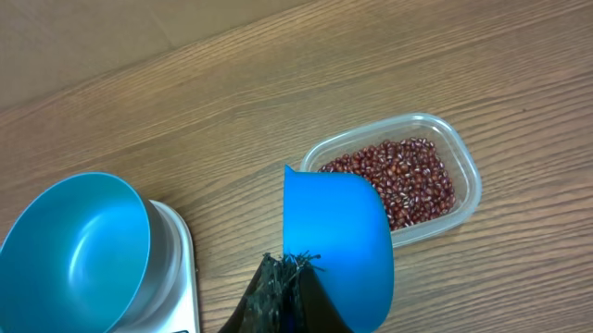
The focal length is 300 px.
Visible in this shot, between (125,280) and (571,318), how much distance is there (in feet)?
1.45

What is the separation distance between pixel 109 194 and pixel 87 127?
202 millimetres

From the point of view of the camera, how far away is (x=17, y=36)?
0.42m

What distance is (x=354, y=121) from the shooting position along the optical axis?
38.5 cm

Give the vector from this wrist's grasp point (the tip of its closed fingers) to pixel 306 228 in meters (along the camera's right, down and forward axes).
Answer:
(0.004, -0.014, 0.006)

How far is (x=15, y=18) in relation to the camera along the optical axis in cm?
39.9

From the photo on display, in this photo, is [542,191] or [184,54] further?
[184,54]

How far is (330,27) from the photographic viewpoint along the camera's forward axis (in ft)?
1.47

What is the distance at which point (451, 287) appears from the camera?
0.30m

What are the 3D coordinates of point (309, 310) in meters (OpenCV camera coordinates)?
(0.003, 0.030, 0.061)

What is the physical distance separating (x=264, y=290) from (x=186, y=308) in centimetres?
30.2

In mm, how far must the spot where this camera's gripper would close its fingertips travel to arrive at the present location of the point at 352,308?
21

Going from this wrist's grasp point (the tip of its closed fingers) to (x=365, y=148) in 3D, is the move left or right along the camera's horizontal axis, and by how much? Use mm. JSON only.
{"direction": "right", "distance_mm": 77}

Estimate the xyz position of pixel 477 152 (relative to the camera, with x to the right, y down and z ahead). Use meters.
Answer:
(0.210, -0.014, 0.341)

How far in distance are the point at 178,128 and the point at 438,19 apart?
1.309ft

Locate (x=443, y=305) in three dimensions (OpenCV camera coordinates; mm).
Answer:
(148, 140, 295)

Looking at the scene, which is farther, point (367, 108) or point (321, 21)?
point (321, 21)

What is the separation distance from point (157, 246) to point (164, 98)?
0.855 feet

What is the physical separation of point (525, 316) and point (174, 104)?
0.49 meters

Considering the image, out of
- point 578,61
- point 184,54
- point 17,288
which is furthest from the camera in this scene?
point 184,54

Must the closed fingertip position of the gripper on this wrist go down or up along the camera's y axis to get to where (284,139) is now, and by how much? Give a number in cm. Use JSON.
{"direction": "up", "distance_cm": 6.8}

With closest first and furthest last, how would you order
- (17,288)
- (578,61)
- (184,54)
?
(17,288)
(578,61)
(184,54)

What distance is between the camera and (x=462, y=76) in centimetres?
37.8

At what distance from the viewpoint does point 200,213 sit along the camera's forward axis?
1.252 feet

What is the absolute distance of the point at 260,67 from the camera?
1.462ft

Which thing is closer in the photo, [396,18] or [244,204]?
[244,204]

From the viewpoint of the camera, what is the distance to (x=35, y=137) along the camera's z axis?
486mm
